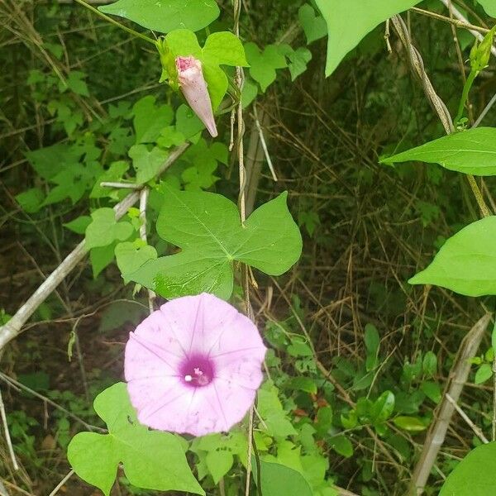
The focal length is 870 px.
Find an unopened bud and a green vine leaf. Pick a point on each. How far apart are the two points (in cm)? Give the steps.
Unopened bud: pixel (196, 90), depth ~ 42.8 cm
Green vine leaf: pixel (218, 243), depth ~ 43.3 cm
Offset in the image plane ~ 7.6 cm
Depth offset = 43.3 - 42.8 = 0.5 cm
Total distance = sqrt(offset in the image plane**2 + depth offset**2) = sqrt(7.6**2 + 0.5**2) = 7.6 cm
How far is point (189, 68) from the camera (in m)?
0.42
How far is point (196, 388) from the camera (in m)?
0.38
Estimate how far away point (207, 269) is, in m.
0.42
